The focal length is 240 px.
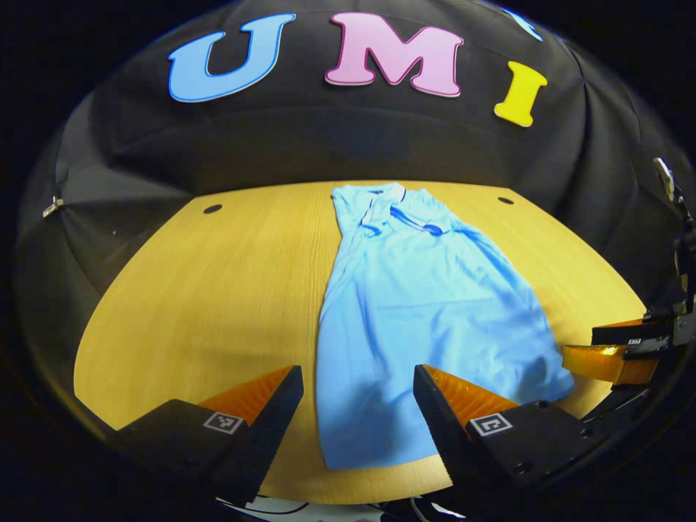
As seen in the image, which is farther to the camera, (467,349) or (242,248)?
(242,248)

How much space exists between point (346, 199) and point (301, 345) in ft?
1.282

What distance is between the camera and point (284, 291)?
295 mm

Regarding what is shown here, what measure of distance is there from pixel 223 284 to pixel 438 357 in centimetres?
29.7

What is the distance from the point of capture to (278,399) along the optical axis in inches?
3.76

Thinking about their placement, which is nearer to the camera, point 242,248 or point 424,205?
point 242,248

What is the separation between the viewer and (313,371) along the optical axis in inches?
8.01

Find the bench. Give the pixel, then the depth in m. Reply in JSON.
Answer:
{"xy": [203, 290], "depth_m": 0.292}

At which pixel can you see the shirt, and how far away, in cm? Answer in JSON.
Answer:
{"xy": [420, 305], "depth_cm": 26.8}

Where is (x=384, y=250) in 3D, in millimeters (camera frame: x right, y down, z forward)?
(56, -18, 357)

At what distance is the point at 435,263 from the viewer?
0.330 metres

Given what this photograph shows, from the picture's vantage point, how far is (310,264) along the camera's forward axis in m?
0.340

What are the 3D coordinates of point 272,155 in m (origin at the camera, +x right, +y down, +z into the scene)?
(-0.206, -0.319, 0.548)

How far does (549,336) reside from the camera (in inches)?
7.75

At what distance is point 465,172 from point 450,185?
0.082 metres

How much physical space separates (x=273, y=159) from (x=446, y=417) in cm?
67.0

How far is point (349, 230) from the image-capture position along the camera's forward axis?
15.55 inches

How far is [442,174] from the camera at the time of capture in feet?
2.087

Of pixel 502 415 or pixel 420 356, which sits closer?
pixel 502 415
